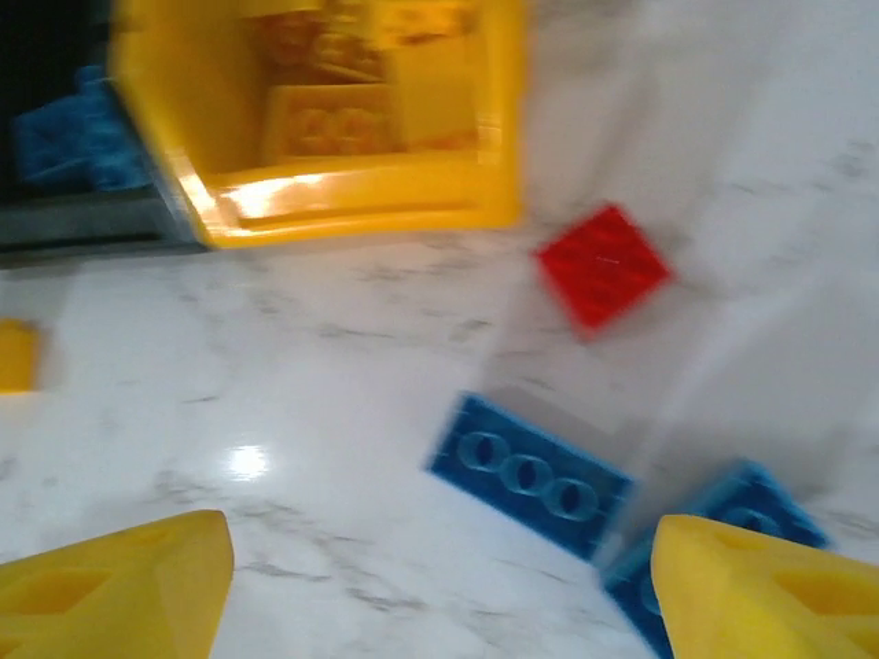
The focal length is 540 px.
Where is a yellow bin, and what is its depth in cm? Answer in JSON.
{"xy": [297, 117], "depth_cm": 21.3}
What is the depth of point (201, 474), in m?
0.23
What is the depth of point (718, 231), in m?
0.20
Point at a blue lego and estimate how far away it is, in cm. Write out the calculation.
Position in the image: (551, 486)
Endpoints: (449, 429), (611, 521)
Size in the image = sqrt((611 - 449)^2 + (521 - 429)^2) = 186 px
Real size ≈ 6.1 cm
Distance from the camera = focal length * real size / size in the image = 540 * 6.1 / 186 = 17.7 cm
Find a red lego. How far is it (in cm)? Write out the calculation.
Position in the image: (602, 267)
Endpoints: (559, 297), (644, 236)
Size in the image = sqrt((644 - 559)^2 + (297 - 236)^2) = 105 px
Real size ≈ 3.2 cm
Distance from the camera = focal length * real size / size in the image = 540 * 3.2 / 105 = 16.5 cm
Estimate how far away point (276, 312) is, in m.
0.23
